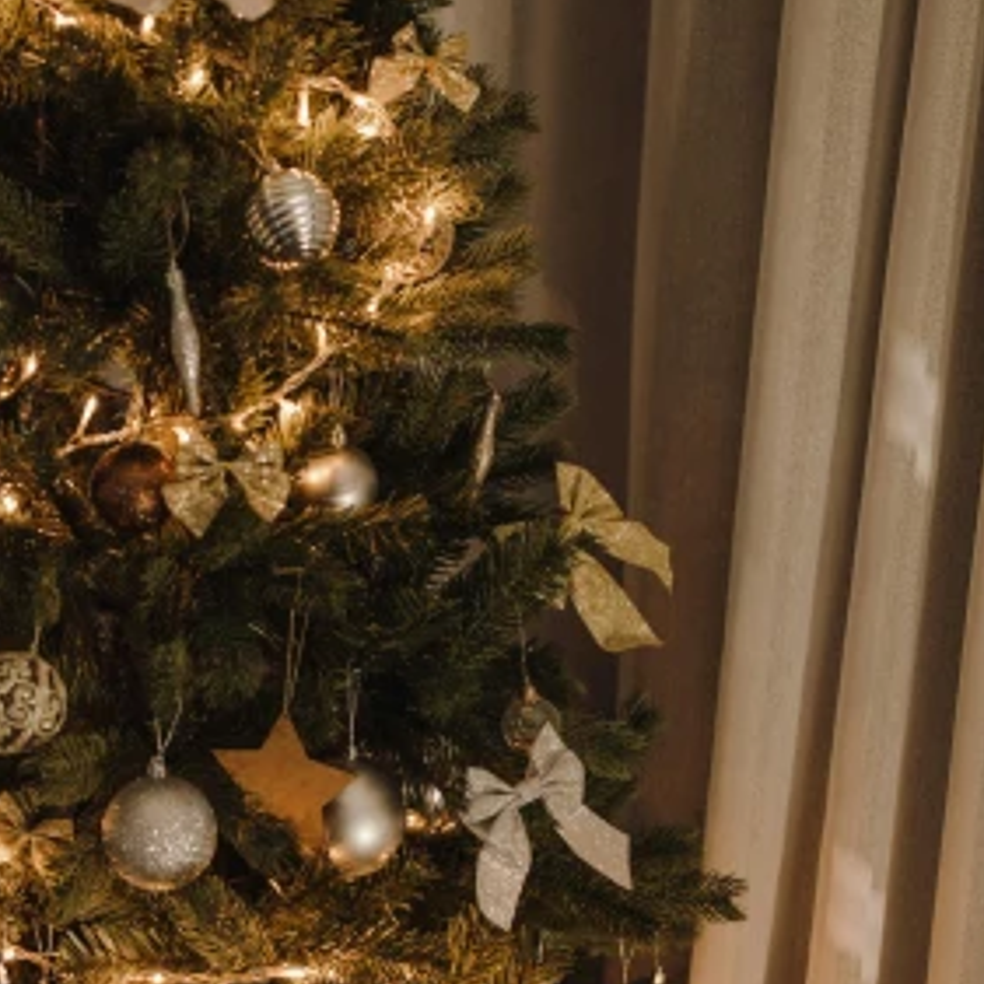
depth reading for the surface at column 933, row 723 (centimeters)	223
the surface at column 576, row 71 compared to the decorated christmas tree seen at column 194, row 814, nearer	decorated christmas tree seen at column 194, row 814
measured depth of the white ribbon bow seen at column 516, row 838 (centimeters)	178
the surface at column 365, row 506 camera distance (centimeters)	178
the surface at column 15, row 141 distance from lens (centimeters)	183
